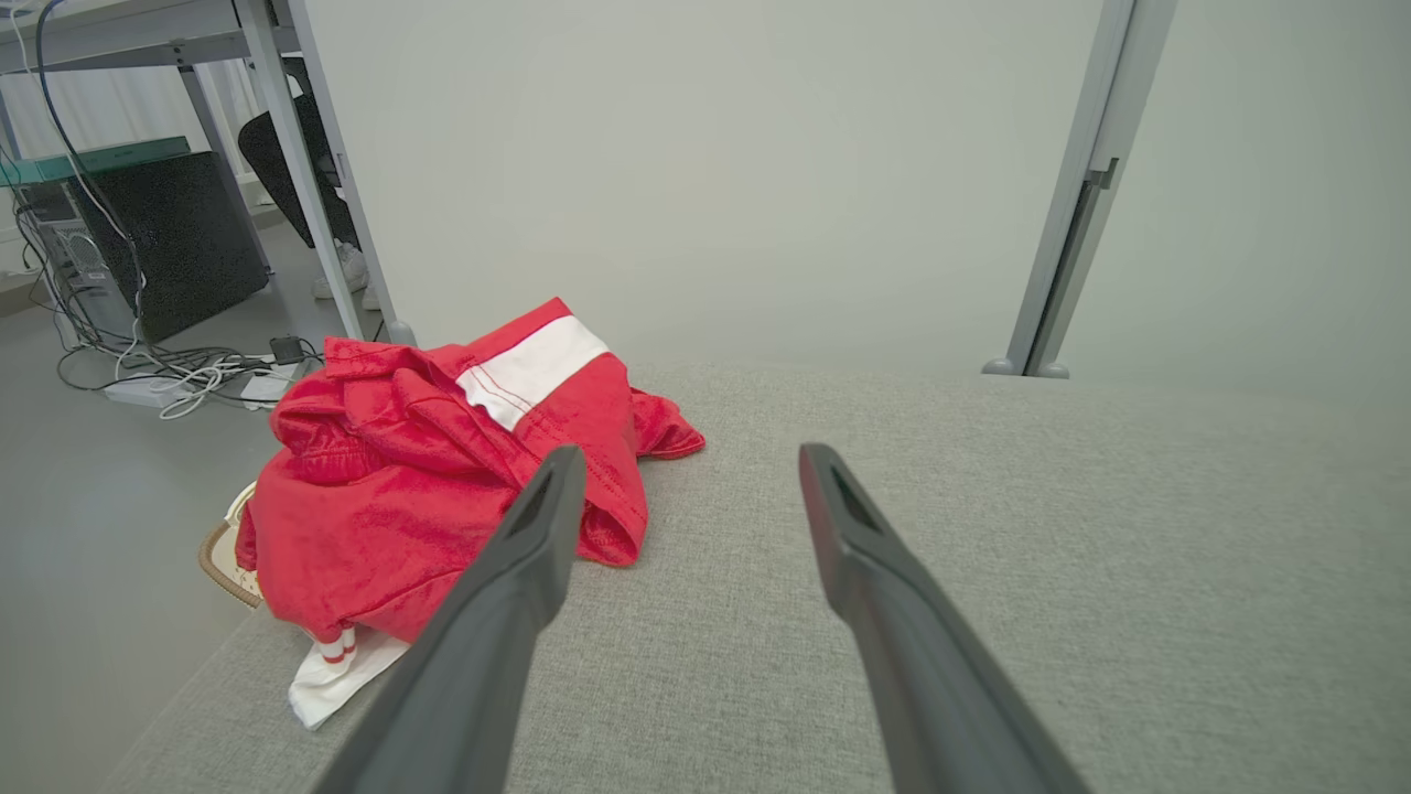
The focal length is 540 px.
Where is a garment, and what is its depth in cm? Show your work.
Position in the image: (419, 431)
Opposite edges: (245, 511), (698, 432)
Apparent size = √((698 - 245)² + (511 - 432)²) = 460 px
Physical size ≈ 25.2 cm
Depth = focal length × physical size / apparent size = 540 × 25.2 / 460 = 29.6 cm
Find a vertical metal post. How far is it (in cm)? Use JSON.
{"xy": [281, 111], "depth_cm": 92.6}
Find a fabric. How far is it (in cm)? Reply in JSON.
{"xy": [1159, 536], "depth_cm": 27.6}
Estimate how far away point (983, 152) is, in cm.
64.0
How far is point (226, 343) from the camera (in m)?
1.57
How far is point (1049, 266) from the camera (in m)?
0.70
